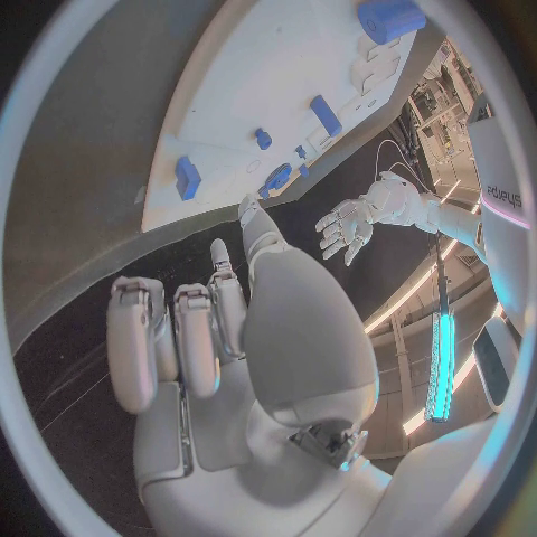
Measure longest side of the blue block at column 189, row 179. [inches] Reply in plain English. At its longest, the blue block at column 189, row 179 measures roughly 1.2in.
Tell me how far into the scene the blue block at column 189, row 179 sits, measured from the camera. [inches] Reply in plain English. From where the picture was taken, the blue block at column 189, row 179 is about 4.0in away.
